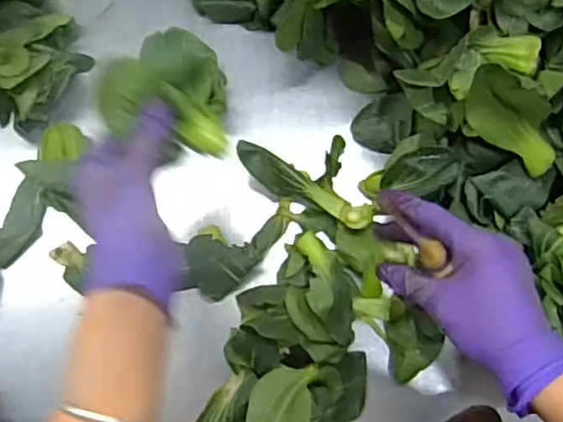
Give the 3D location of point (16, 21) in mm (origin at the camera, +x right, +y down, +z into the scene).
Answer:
(-264, -189, 633)

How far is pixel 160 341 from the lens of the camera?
0.408m

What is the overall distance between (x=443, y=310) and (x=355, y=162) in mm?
237

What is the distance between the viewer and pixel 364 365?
0.583 m

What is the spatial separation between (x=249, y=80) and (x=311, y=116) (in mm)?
76

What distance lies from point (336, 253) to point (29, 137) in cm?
33.5

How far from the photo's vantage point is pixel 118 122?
1.427 feet

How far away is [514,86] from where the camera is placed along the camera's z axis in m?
0.482

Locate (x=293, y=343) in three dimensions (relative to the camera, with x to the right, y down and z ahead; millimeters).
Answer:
(10, 116, 557)

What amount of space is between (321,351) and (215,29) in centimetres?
35.5

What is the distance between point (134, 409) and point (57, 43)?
0.419 meters

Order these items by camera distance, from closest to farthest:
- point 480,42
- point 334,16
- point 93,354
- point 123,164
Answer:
point 93,354
point 123,164
point 480,42
point 334,16

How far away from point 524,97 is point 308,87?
0.782 ft

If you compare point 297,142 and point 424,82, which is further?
point 297,142

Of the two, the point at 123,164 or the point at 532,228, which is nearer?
the point at 123,164

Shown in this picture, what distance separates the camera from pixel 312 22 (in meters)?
0.597

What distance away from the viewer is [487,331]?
0.406 meters

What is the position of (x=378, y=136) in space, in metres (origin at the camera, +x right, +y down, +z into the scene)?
(0.097, -0.075, 0.633)

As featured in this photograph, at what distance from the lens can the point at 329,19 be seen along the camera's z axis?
0.623 m

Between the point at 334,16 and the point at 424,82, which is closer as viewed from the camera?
the point at 424,82

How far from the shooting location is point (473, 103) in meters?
0.498

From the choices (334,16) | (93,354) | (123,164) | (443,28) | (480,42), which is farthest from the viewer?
(334,16)

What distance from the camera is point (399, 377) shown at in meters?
0.577
